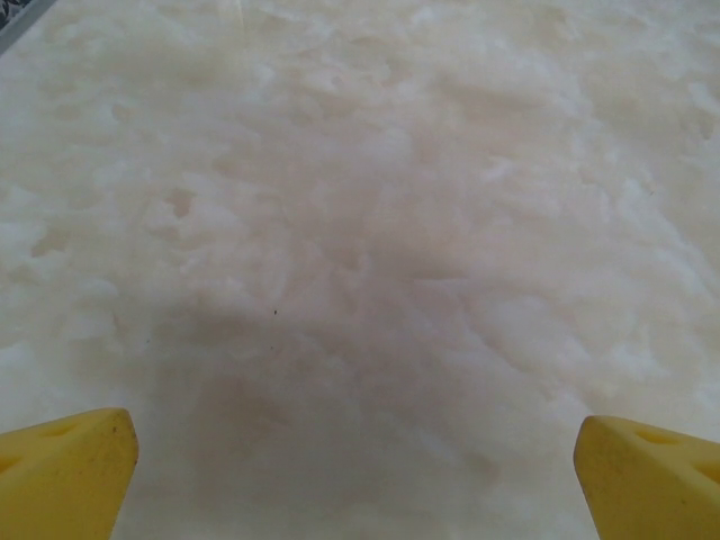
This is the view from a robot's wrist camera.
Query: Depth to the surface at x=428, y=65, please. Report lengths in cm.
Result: 22.3 cm
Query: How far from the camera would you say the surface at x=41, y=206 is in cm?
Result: 16.9 cm
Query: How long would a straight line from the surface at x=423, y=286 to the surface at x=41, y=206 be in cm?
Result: 15.0 cm
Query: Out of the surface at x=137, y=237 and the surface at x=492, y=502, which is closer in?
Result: the surface at x=492, y=502
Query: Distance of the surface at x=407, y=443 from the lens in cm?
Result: 14.5 cm
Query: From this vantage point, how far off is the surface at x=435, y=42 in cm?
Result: 23.1 cm
